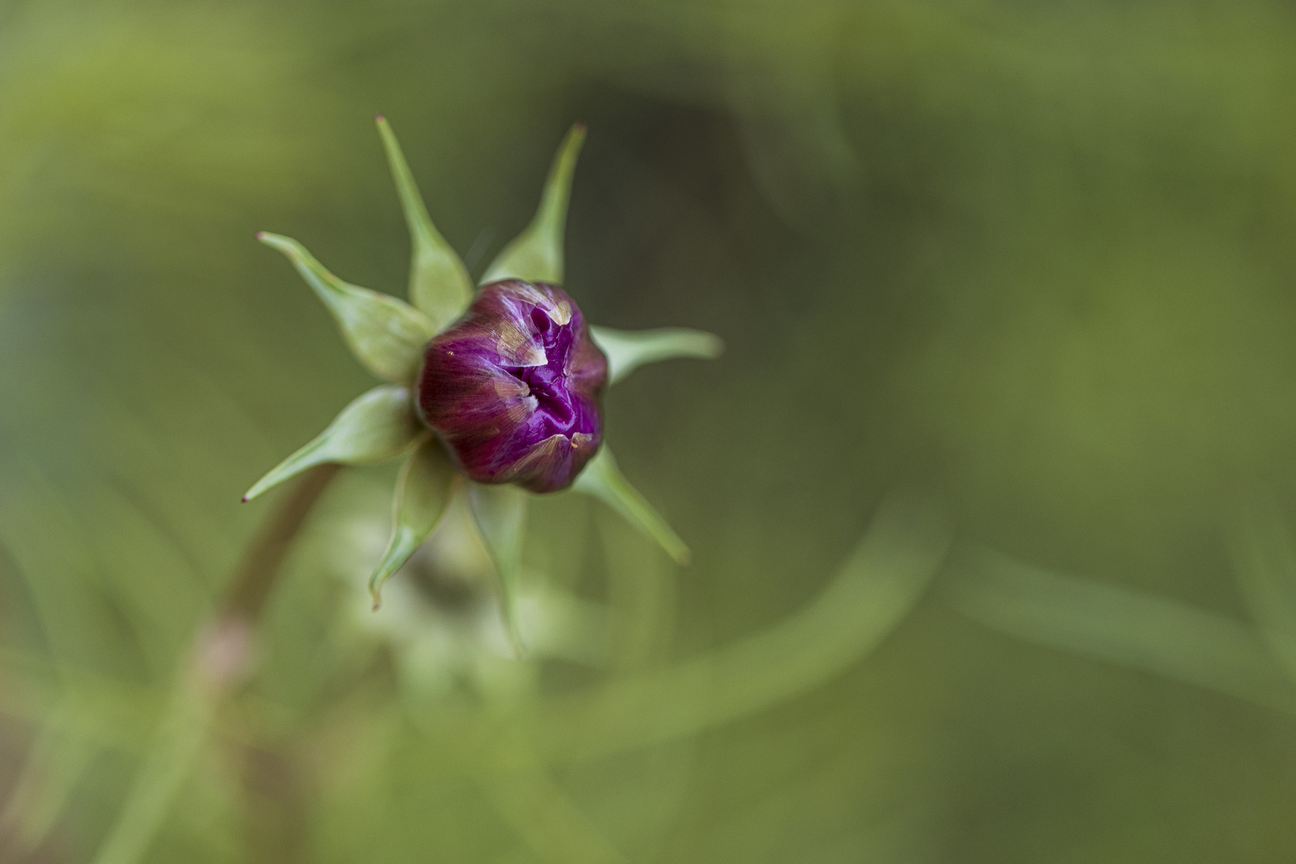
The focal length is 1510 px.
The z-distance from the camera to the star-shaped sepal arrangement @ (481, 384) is 7cm.
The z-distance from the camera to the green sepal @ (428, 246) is 7cm.
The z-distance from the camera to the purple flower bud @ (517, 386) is 7cm.
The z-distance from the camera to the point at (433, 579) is 10cm.
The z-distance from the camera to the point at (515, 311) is 7cm.
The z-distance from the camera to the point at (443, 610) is 10cm.
